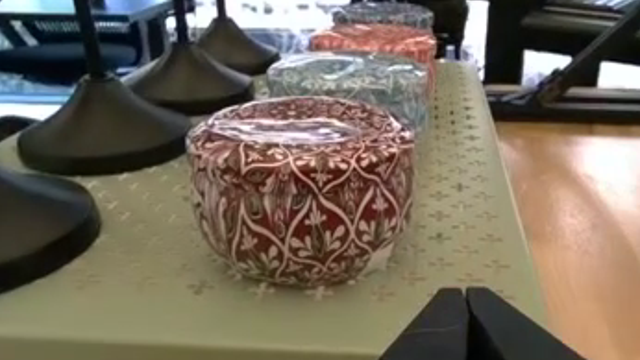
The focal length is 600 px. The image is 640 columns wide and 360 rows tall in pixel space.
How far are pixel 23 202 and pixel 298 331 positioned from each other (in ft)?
0.30

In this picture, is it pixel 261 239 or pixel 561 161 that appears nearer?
pixel 261 239

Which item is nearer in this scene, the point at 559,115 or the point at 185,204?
the point at 185,204

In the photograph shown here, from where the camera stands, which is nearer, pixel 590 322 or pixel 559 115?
pixel 590 322

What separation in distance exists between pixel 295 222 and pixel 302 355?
3.2 cm

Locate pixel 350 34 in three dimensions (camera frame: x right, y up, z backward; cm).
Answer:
(1.5, 7.0, -29.1)

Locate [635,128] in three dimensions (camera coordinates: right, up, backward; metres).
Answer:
(0.392, 0.066, -0.702)

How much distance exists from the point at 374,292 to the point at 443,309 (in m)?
0.07

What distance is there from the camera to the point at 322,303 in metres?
0.15

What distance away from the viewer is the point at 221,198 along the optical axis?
0.15 m

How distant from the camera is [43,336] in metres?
0.15

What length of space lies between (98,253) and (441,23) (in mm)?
532

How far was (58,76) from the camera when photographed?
9.215 ft

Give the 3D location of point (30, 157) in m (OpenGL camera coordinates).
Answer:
(-0.112, 0.008, -0.251)

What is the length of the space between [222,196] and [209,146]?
0.045 feet

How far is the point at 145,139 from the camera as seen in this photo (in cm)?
25.0

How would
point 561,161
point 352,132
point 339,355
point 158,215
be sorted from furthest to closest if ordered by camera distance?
point 561,161
point 158,215
point 352,132
point 339,355

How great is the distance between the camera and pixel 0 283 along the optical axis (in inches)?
6.64

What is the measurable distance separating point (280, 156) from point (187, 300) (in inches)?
1.88

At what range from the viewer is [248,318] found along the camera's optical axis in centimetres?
15.2

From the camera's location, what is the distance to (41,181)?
0.20m

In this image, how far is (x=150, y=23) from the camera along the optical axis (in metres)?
2.46

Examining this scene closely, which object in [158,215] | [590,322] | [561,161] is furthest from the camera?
[561,161]
